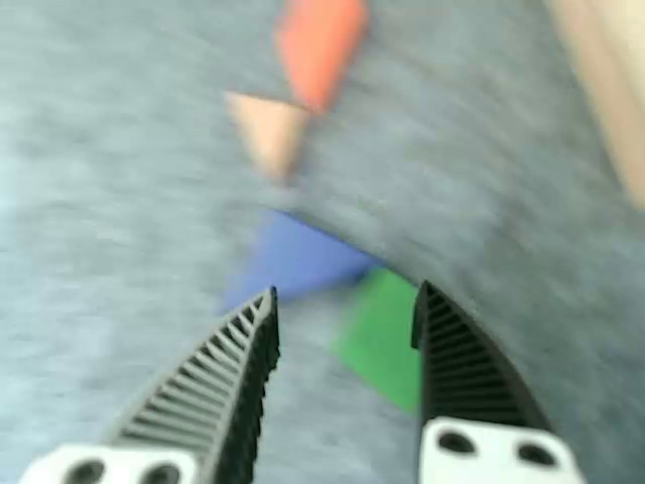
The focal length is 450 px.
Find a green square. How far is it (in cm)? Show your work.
Position in the image: (383, 338)
Edges: (376, 270), (376, 390)
Size in pixels = 390 - 270 = 120 px
Physical size ~ 3.9 cm
Distance = focal length * physical size / size in pixels = 450 * 3.9 / 120 = 14.6 cm
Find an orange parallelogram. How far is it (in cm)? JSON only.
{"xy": [320, 35], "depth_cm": 17.9}
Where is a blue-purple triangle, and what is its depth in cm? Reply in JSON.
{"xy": [297, 264], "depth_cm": 16.3}
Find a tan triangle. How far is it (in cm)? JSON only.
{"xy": [267, 126], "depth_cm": 17.8}
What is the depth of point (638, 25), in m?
0.14
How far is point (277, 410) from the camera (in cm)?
16.3
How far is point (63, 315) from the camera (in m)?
0.20
